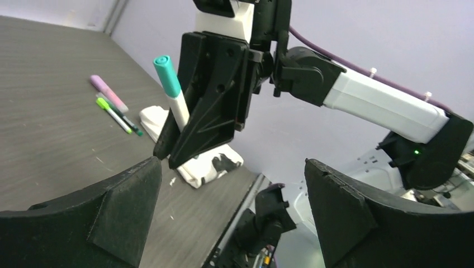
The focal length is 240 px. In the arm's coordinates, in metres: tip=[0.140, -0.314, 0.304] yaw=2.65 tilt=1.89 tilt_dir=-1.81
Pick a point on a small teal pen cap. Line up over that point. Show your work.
Small teal pen cap: pixel (162, 62)
Spot straight below the gripper: below the picture
Offset right in the picture ≈ -0.071 m
Offset up in the picture ≈ 0.044 m
Picture right, in the arm's axes = (cos(yaw), sin(yaw)) = (cos(2.65), sin(2.65)) = (-0.882, 0.472)
Picture up, in the arm's axes = (-sin(yaw), cos(yaw)) = (-0.472, -0.882)
Move = offset right × picture right + offset up × picture up = -0.071 × (-0.882, 0.472) + 0.044 × (-0.472, -0.882) = (0.042, -0.072) m
Target = tip + move = (0.140, -0.314) + (0.042, -0.072) = (0.182, -0.386) m
Length of the move = √(0.042² + (-0.072)²) = 0.083 m
Lined up already (within 0.02 m)? 0.083 ≥ 0.02, so no
